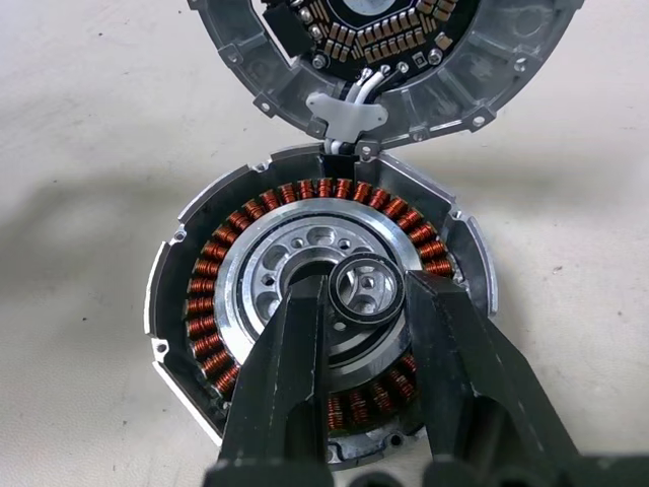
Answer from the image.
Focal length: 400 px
depth of the motor housing near (202,305)	4.5 inches
range to the spot at pixel (196,298)	4.6 inches
depth order the spot at pixel (593,381) vs the spot at pixel (314,401) - farther	the spot at pixel (593,381)
measured depth of the spot at pixel (245,267)	4.6 inches
